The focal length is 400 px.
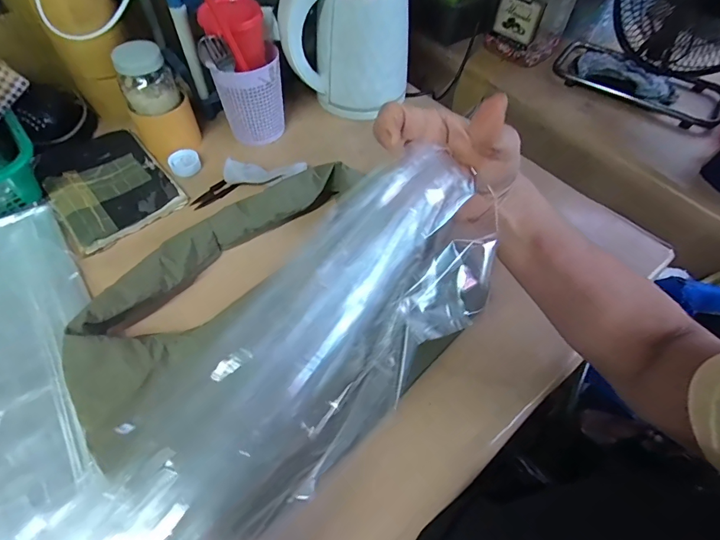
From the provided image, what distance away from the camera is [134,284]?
1.330 ft

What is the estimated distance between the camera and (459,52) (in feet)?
2.628

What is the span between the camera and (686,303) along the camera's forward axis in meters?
0.543

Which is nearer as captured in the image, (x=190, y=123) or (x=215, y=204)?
(x=215, y=204)

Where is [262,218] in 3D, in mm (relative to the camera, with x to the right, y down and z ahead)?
(-118, -62, 479)

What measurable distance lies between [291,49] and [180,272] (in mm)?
350

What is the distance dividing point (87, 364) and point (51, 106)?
44.6 cm

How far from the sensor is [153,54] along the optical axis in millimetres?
507

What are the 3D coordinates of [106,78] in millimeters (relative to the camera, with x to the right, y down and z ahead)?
(-372, -280, 576)

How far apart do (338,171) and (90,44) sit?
40.2 centimetres

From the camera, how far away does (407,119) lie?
0.893ft

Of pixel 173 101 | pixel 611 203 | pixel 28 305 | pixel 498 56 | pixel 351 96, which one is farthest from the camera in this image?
pixel 498 56

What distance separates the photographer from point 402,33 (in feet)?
1.930

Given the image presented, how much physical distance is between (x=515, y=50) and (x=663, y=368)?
0.696 m

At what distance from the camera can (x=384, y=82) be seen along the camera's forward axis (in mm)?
596

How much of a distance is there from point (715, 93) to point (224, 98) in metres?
0.912

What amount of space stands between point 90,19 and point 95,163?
0.187 m

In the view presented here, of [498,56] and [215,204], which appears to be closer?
[215,204]

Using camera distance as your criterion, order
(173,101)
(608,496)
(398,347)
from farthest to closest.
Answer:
(173,101)
(608,496)
(398,347)

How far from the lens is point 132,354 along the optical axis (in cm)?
37.4

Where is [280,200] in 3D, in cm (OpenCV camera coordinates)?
(-9.7, -8.5, 48.4)

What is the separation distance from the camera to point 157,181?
55.8cm

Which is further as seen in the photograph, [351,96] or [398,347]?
[351,96]
